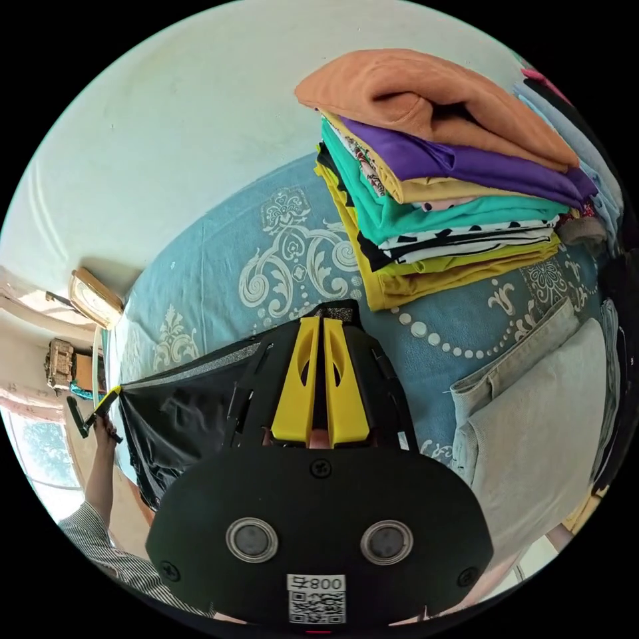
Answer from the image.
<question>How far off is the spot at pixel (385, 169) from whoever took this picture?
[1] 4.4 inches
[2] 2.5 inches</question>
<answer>[1]</answer>
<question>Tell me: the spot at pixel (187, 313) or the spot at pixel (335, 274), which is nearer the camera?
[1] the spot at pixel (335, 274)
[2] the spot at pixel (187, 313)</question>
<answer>[1]</answer>
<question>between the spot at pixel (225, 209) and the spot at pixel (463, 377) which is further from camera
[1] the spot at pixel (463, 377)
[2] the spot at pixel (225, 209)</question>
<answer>[2]</answer>
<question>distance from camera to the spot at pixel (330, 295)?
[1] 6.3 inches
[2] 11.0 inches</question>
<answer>[2]</answer>
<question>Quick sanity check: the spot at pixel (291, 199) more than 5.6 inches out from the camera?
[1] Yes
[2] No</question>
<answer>[1]</answer>
